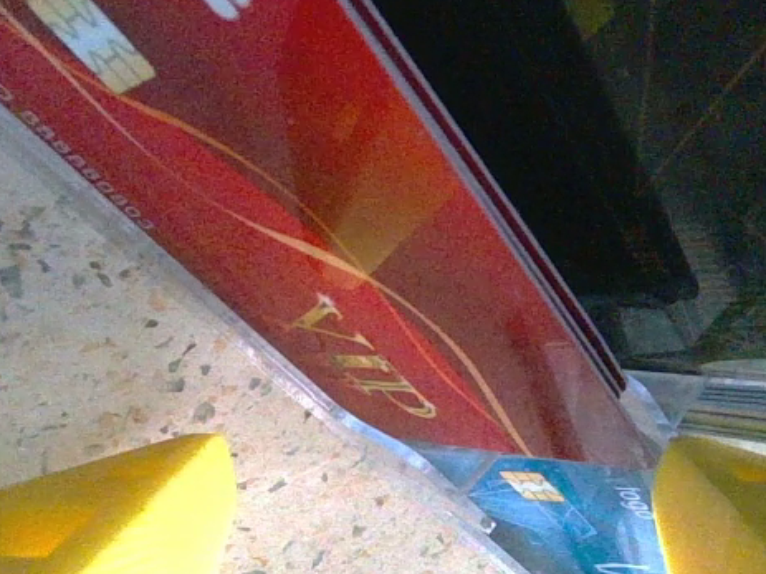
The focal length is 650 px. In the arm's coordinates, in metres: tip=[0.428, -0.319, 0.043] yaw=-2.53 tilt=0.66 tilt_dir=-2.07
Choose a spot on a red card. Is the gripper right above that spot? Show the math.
Red card: pixel (248, 166)
Going straight down, the gripper lands at: (352, 397)
Gap right in the picture ≈ -0.024 m
Gap up in the picture ≈ 0.045 m
Picture right, in the arm's axes = (cos(yaw), sin(yaw)) = (cos(-2.53), sin(-2.53)) = (-0.819, -0.574)
Picture up, in the arm's axes = (-sin(yaw), cos(yaw)) = (0.574, -0.819)
Move = gap right * picture right + gap up * picture up = -0.024 * (-0.819, -0.574) + 0.045 * (0.574, -0.819) = (0.045, -0.023) m
Goal = tip + move = (0.428, -0.319) + (0.045, -0.023) = (0.473, -0.342) m
Length of the move = sqrt(0.045^2 + (-0.023)^2) = 0.051 m
Lined up (within 0.02 m)? 0.051 >= 0.02, so no
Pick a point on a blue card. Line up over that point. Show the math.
Blue card: pixel (564, 531)
Going straight down, the gripper lands at: (352, 397)
Gap right in the picture ≈ 0.034 m
Gap up in the picture ≈ -0.028 m
Picture right, in the arm's axes = (cos(yaw), sin(yaw)) = (cos(-2.53), sin(-2.53)) = (-0.819, -0.574)
Picture up, in the arm's axes = (-sin(yaw), cos(yaw)) = (0.574, -0.819)
Move = gap right * picture right + gap up * picture up = 0.034 * (-0.819, -0.574) + (-0.028) * (0.574, -0.819) = (-0.044, 0.003) m
Goal = tip + move = (0.428, -0.319) + (-0.044, 0.003) = (0.384, -0.316) m
Length of the move = sqrt((-0.044)^2 + 0.003^2) = 0.044 m
Lined up before the move (within 0.02 m)? 0.044 >= 0.02, so no
